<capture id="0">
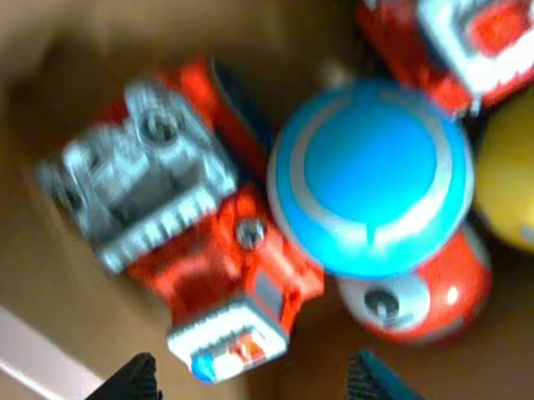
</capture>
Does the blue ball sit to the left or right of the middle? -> Right
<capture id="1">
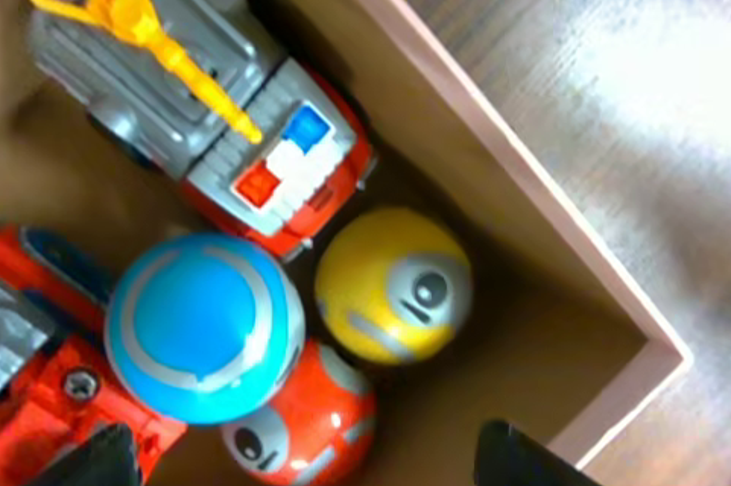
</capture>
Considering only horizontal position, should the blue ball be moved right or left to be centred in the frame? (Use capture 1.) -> Right
